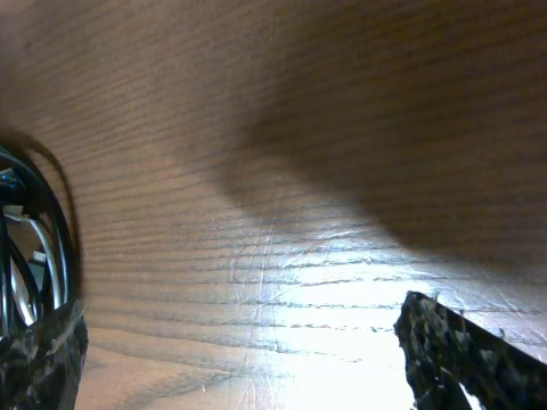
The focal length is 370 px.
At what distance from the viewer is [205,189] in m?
0.144

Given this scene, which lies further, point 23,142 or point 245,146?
point 23,142

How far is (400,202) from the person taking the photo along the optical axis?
12.1 centimetres

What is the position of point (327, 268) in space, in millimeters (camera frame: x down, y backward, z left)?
(22, -133, -19)

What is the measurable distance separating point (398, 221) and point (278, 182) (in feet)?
0.137

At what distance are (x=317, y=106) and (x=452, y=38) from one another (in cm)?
4.2

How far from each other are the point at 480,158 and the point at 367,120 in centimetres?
3.4

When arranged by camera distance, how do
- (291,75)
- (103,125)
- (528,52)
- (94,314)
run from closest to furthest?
(528,52) → (291,75) → (103,125) → (94,314)

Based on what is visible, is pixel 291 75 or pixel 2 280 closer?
pixel 291 75

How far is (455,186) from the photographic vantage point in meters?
0.116

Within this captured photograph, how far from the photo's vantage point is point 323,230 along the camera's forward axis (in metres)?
0.131

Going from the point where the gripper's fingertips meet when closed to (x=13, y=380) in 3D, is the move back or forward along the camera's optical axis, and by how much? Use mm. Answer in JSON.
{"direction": "back", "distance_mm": 31}

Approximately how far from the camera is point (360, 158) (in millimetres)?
123

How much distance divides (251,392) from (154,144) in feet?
0.362

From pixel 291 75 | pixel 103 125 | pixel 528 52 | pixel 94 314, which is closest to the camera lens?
pixel 528 52

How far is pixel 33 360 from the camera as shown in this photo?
69 mm

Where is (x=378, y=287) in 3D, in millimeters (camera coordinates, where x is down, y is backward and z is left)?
(28, -128, -35)

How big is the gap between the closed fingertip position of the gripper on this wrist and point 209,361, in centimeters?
7.3

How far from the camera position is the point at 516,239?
0.370 feet

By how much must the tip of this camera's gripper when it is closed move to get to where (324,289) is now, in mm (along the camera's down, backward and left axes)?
(-4, -40, -28)

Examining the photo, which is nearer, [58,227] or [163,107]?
[163,107]

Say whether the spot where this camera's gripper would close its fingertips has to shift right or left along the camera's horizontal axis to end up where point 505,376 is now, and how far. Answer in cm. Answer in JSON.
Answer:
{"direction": "right", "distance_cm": 4.9}

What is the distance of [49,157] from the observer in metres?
0.171

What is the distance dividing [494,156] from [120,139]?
0.448ft

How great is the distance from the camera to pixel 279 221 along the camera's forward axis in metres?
0.136

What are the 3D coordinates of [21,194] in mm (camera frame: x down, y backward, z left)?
(-5, -174, 128)

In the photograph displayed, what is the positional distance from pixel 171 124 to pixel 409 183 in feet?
0.296
